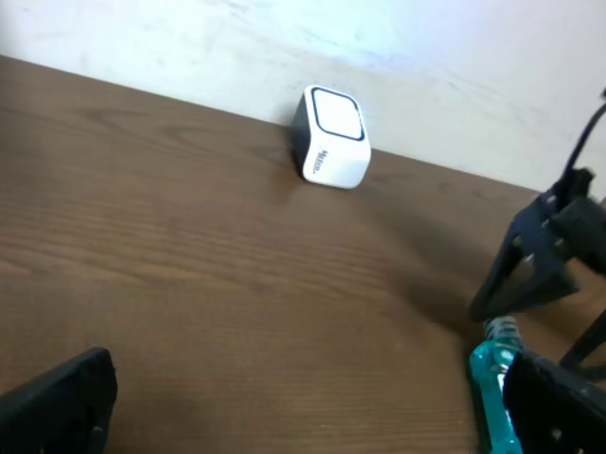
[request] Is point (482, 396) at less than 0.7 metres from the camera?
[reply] Yep.
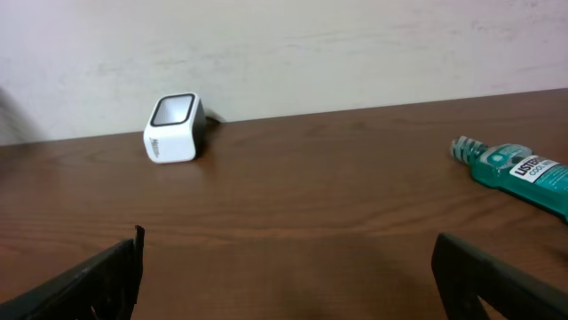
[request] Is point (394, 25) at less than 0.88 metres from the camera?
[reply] Yep.
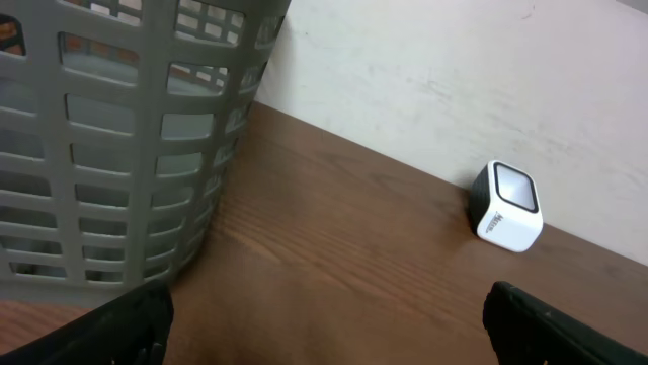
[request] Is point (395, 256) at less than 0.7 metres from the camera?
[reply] Yep.
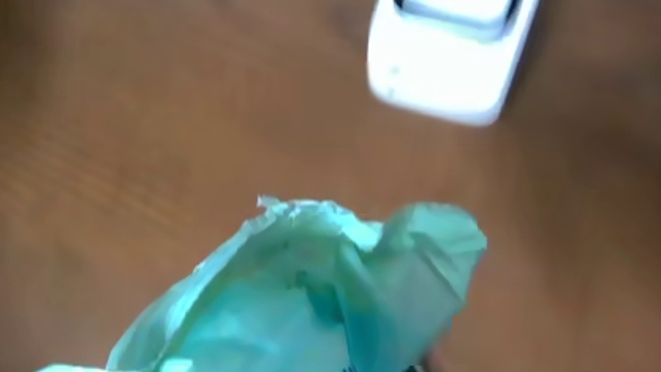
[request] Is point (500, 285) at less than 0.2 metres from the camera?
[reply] Nope.
